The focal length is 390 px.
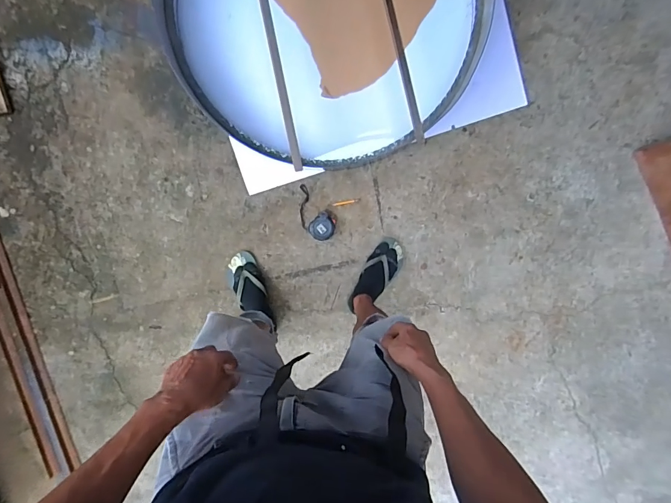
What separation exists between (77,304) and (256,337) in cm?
84.6

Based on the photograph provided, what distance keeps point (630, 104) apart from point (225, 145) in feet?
4.101

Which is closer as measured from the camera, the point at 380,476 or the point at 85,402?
the point at 380,476

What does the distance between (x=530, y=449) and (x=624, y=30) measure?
1.395m

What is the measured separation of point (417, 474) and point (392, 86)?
3.359 feet

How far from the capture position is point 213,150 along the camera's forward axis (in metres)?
1.227

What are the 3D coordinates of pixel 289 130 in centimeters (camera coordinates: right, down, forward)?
(-12.5, -33.1, 105.4)

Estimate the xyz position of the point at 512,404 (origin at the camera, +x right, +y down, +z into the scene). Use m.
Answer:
(0.620, 0.535, 1.363)

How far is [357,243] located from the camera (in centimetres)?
127.0

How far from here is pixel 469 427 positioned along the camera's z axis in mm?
454

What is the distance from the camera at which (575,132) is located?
1.201m

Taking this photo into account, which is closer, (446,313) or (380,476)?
(380,476)

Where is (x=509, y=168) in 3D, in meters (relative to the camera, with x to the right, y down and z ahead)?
(0.551, -0.263, 1.225)

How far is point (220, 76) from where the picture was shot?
1252mm

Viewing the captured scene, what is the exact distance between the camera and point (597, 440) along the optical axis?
1386 millimetres

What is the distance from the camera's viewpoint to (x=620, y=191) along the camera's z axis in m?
1.230

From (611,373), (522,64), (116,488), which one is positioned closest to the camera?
(116,488)

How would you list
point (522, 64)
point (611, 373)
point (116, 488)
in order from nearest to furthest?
point (116, 488)
point (522, 64)
point (611, 373)

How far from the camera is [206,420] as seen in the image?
0.541 m

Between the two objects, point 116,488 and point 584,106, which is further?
point 584,106

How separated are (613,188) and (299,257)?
103.0 centimetres

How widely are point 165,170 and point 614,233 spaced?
1453 mm

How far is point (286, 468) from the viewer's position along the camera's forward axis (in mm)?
374
